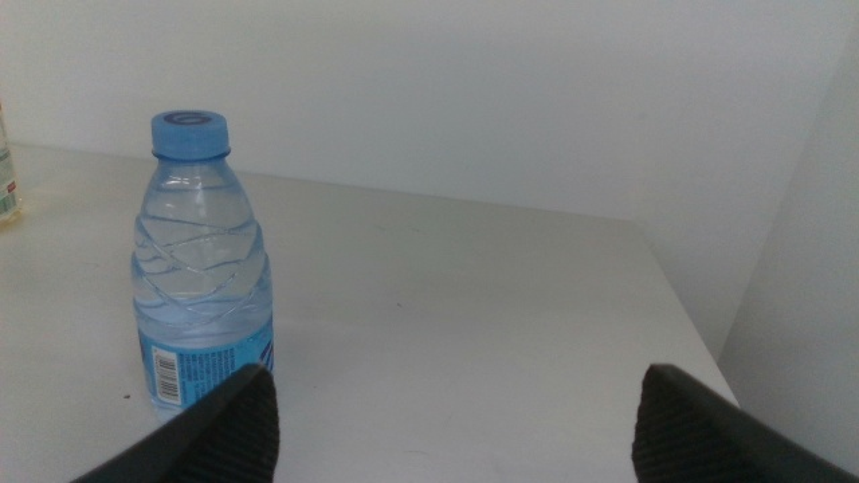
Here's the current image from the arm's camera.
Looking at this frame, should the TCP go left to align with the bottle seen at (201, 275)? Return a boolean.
true
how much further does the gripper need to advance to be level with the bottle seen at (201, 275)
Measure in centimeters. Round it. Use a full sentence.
In the pointing direction, the distance still to close between the jaws and the bottle seen at (201, 275) is 16 cm.
